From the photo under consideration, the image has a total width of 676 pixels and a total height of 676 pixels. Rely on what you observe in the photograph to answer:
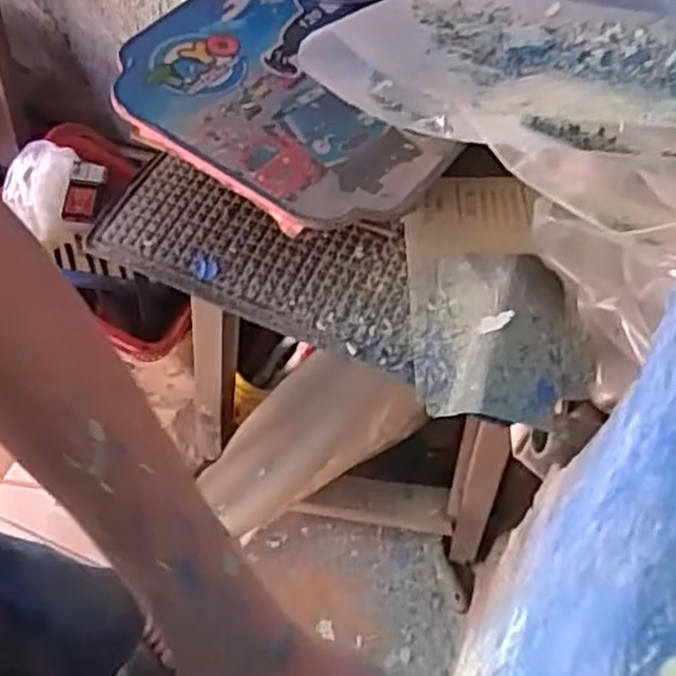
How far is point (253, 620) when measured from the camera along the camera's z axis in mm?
325

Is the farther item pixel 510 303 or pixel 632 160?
pixel 510 303

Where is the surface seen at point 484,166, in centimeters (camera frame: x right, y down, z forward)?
(14.0, -16.7, 76.5)

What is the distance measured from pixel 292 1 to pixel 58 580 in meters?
0.56

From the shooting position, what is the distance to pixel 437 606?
1258 millimetres

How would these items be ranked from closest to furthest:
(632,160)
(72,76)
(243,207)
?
(632,160) → (243,207) → (72,76)

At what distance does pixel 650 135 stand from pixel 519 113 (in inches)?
2.85

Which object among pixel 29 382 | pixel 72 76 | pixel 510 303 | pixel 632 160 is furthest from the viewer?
pixel 72 76

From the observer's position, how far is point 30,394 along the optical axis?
0.29m

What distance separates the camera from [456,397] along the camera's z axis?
65.2cm

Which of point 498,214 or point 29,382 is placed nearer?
point 29,382

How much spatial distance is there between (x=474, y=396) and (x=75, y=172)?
814 millimetres

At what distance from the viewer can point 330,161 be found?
2.115 ft

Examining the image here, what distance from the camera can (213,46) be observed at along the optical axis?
693 mm

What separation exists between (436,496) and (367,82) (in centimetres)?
78.4

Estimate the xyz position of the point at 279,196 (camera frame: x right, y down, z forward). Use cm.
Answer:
(-4.6, -11.1, 60.9)

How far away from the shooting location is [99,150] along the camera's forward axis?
133.3cm

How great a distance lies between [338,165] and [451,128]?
180mm

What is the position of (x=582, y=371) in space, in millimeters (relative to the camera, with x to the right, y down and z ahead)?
(202, 26, 674)

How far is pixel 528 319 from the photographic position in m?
0.67

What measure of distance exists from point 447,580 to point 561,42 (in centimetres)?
94.8

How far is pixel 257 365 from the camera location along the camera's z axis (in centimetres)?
121.9

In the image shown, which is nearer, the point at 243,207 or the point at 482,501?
the point at 243,207
